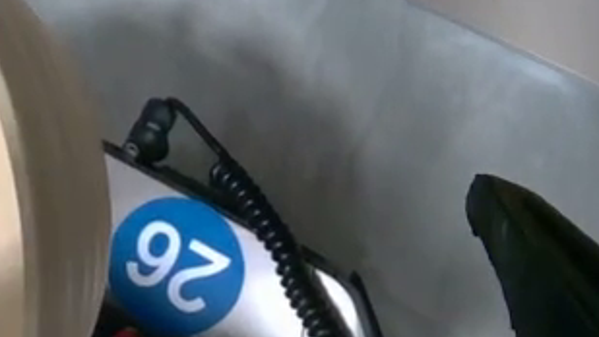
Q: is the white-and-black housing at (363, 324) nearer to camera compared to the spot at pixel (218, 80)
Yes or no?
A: Yes.
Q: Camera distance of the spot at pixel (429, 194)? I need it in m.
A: Approximately 0.680 m.
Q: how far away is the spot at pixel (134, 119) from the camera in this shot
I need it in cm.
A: Close to 68.1 cm.
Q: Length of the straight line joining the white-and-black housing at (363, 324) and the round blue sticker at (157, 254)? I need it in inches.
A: Looks like 5.9 in.
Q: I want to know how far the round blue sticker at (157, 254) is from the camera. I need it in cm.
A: 43.8 cm or so.
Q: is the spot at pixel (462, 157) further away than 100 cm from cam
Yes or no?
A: No.
